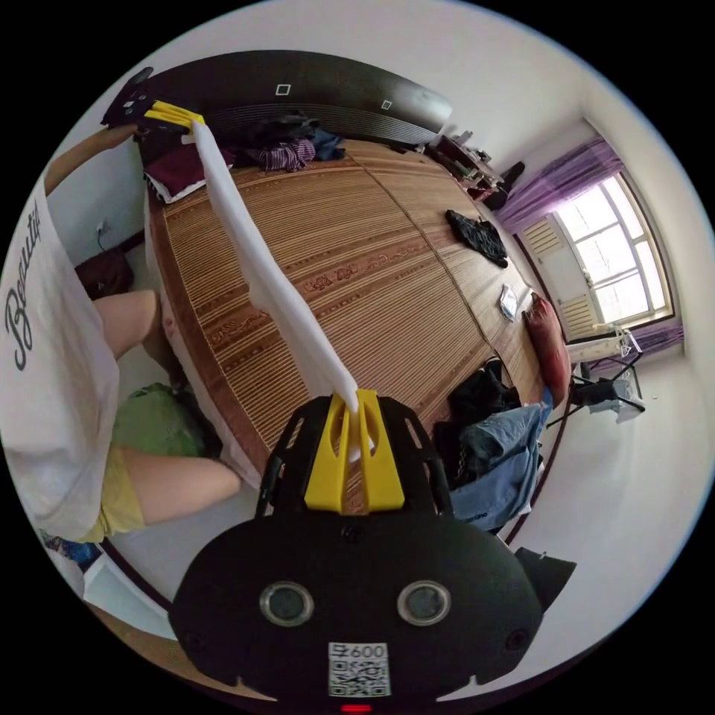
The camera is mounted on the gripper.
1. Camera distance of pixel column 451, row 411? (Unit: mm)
approx. 937 mm
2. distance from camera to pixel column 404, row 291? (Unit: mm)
approx. 945 mm
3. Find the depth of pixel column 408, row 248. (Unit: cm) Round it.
approx. 102 cm
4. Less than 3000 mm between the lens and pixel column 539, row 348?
yes
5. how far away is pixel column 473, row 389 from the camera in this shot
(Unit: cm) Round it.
approx. 98 cm
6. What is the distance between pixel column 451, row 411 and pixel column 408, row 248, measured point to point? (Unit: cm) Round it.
approx. 87 cm
